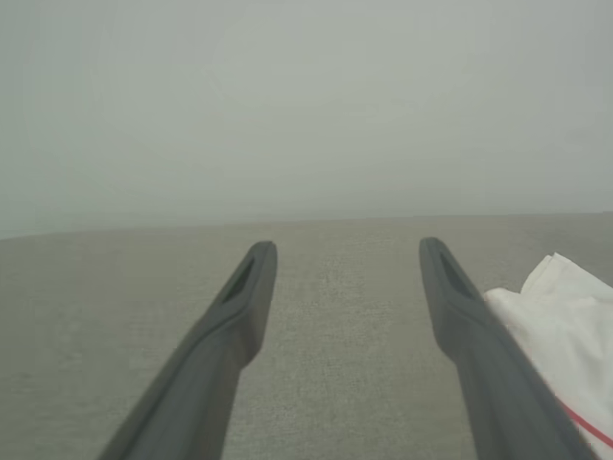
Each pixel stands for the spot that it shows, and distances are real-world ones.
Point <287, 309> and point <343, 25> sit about 0.395m from each other.
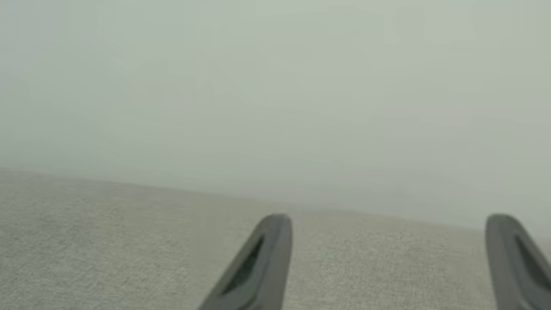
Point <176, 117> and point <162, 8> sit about 0.133m from each other.
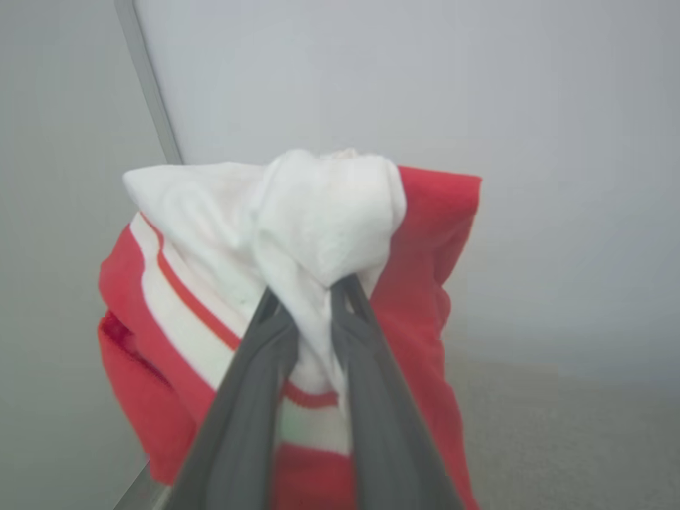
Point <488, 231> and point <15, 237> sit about 0.581m from each other.
